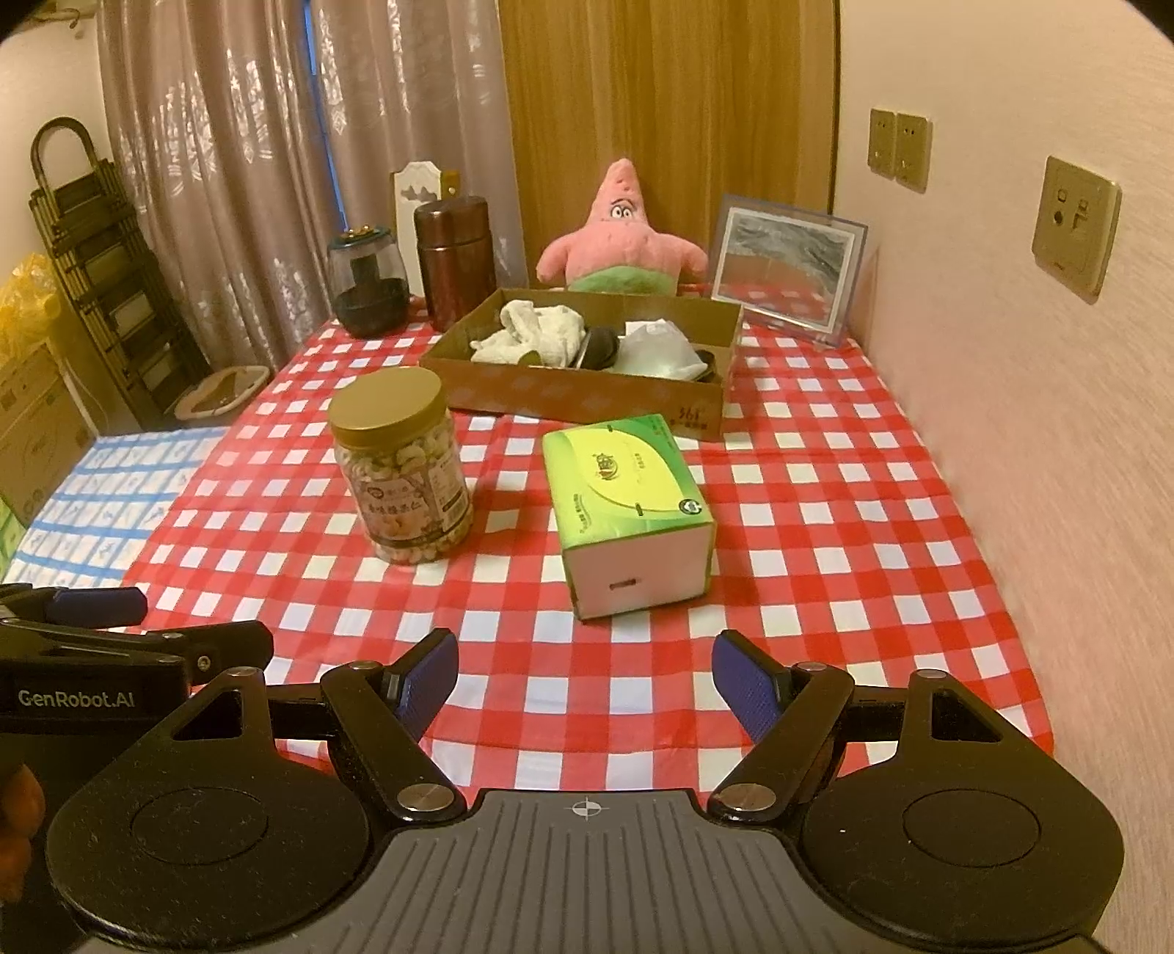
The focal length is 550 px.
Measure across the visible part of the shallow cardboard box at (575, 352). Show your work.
Real size: about 34.8 cm
Endpoints: (442, 336), (729, 372)
Apparent size = sqrt((729 - 442)^2 + (372 - 336)^2) = 289 px
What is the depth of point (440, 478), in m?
0.411
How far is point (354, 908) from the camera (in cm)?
3.7
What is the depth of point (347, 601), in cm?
41.2
